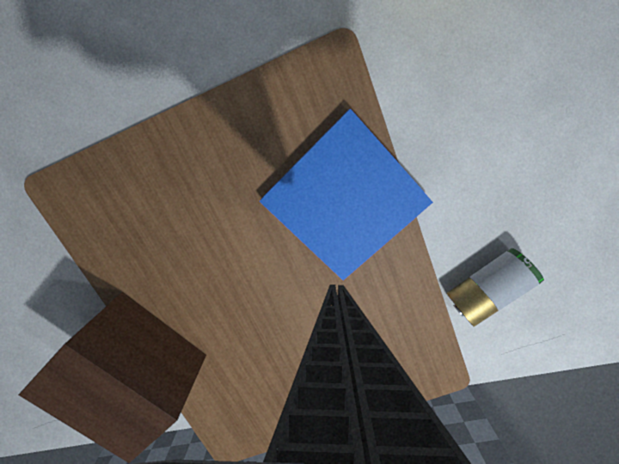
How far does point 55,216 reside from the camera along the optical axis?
0.668ft

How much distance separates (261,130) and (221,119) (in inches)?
0.93

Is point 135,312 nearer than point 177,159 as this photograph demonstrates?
No

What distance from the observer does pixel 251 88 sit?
18.1cm

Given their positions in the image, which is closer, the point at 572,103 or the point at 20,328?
the point at 572,103

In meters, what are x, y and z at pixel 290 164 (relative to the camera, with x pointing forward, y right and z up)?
(0.194, -0.012, 0.040)

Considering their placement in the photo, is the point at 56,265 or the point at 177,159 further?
the point at 56,265

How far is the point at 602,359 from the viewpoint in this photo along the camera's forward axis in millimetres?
241

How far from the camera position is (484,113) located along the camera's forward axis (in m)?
0.187

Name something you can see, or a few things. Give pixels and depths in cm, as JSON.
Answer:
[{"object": "block", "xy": [119, 379], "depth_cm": 17.5}, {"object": "tile", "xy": [346, 197], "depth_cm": 19.1}, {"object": "battery", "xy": [495, 286], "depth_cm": 19.6}]

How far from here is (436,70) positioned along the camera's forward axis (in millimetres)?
180

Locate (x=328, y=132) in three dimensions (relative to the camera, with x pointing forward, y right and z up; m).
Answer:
(0.179, 0.011, 0.055)

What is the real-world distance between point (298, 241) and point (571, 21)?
192 millimetres

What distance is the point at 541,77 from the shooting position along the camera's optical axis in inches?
7.14

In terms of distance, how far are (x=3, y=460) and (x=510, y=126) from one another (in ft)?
5.940

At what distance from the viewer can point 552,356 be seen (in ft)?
0.788

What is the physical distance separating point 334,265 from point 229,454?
0.631 feet

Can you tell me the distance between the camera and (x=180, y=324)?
228mm
